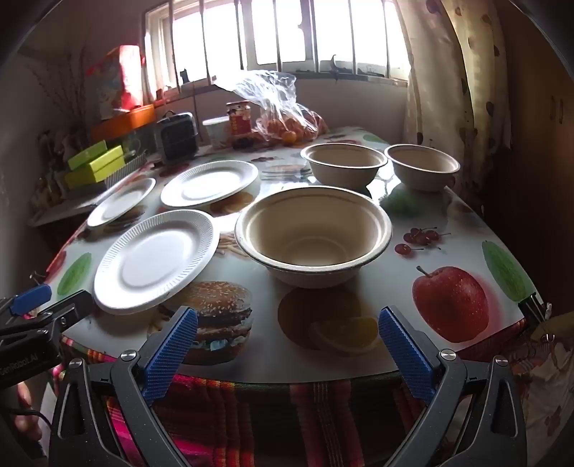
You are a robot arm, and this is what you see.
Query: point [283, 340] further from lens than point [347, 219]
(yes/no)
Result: no
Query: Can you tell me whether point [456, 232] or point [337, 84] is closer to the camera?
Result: point [456, 232]
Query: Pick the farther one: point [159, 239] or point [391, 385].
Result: point [159, 239]
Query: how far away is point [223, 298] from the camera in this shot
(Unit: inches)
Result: 7.1 in
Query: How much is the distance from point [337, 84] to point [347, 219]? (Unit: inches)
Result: 28.1 in
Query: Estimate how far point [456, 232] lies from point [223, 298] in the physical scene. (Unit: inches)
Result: 10.9 in
